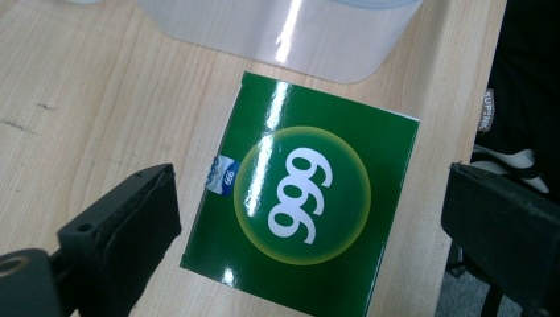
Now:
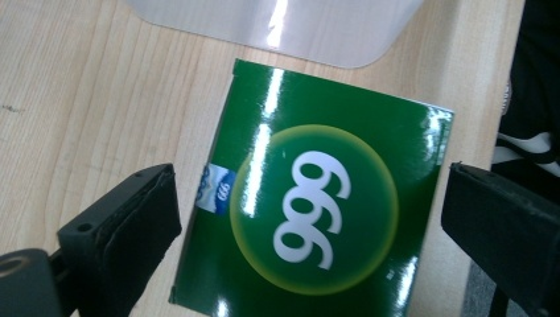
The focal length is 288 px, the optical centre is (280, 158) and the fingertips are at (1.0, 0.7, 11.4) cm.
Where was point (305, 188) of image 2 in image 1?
[296, 177]
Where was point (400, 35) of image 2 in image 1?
[389, 55]
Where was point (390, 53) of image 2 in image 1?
[380, 71]
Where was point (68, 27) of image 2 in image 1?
[99, 38]
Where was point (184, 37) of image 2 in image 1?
[200, 51]
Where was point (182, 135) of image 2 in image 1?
[194, 136]
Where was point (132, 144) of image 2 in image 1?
[149, 142]
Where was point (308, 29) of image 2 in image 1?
[309, 48]
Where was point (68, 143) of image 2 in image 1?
[93, 139]
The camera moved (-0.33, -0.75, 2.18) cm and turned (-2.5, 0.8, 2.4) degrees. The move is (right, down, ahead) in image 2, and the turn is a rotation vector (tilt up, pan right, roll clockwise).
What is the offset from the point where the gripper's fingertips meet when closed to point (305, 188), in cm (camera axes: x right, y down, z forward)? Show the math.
In image 1: (296, 177)
Lens distortion: small
Without the rotation = (296, 177) rotated by (2.5, -0.8, -2.4) degrees = (292, 164)
Disparity in y = 164 - 188 = -24 px
Pixels from centre = 164 - 158 = 6 px
Depth = (focal length · move down - pixels from centre · move ahead) / disparity = (288 · (-0.75) - 6 · 2.18) / (-24) = (-216 - 13.08) / (-24) = -229.08 / (-24) = 9.5 cm
Right of the camera = (x - centre x) · depth / focal length = (305 - 280) · 9.5 / 288 = 0.8 cm
Down from the camera = (y - centre y) · depth / focal length = (188 - 158) · 9.5 / 288 = 1.0 cm
From the fingertips = (right, down, depth) - fingertips = (0.8, 1.0, 9.5) - (1.0, 0.7, 11.4) = (-0.2, 0.3, -1.9) cm
Between the fingers? yes
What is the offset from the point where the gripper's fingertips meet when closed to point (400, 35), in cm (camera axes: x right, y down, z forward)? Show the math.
In image 1: (389, 55)
Lens distortion: small
Without the rotation = (389, 55) rotated by (2.5, -0.8, -2.4) degrees = (382, 37)
Disparity in x = 382 - 400 = -18 px
Pixels from centre = 382 - 280 = 102 px
Depth = (focal length · move right - pixels from centre · move ahead) / disparity = (288 · (-0.33) - 102 · 2.18) / (-18) = (-95.04 - 222.36) / (-18) = -317.4 / (-18) = 17.6 cm
Right of the camera = (x - centre x) · depth / focal length = (400 - 280) · 17.6 / 288 = 7.3 cm
Down from the camera = (y - centre y) · depth / focal length = (35 - 158) · 17.6 / 288 = -7.5 cm
From the fingertips = (right, down, depth) - fingertips = (7.3, -7.5, 17.6) - (1.0, 0.7, 11.4) = (6.3, -8.2, 6.2) cm
Between the fingers? no
